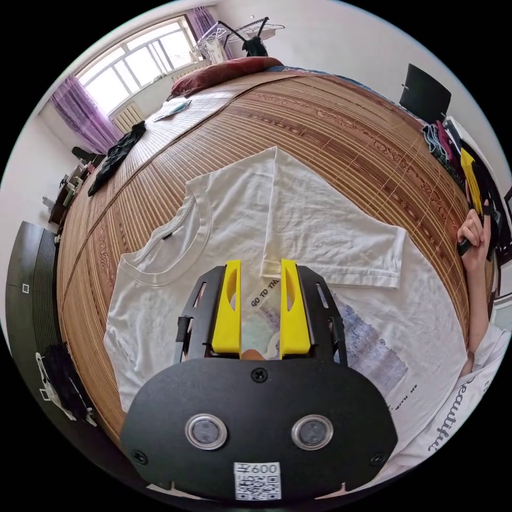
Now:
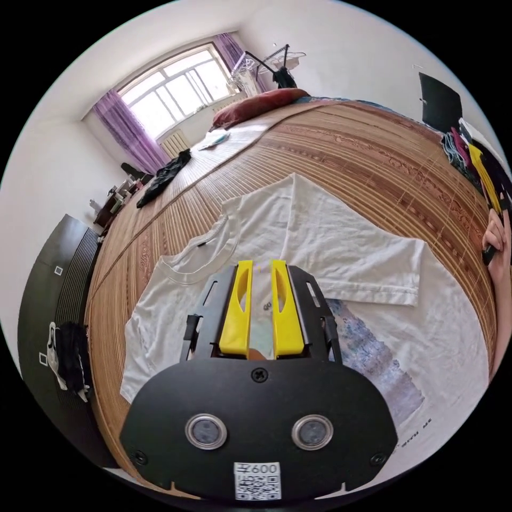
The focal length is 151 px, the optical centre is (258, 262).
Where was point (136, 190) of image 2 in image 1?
[87, 174]
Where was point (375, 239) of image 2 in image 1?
[362, 223]
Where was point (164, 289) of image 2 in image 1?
[133, 293]
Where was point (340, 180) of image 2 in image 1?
[322, 158]
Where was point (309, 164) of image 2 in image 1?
[287, 137]
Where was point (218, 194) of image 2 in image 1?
[180, 172]
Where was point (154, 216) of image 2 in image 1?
[108, 203]
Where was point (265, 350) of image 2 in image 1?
[260, 348]
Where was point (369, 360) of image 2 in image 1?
[359, 342]
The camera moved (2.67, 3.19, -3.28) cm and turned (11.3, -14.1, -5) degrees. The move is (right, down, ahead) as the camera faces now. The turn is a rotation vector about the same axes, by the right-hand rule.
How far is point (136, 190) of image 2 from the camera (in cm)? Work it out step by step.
In image 1: (87, 174)
Lens distortion: too large to triangulate
Depth by eye: about 166.6 cm
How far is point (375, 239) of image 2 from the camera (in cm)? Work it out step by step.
In image 1: (362, 223)
Lens distortion: too large to triangulate
Depth by eye: about 19.9 cm
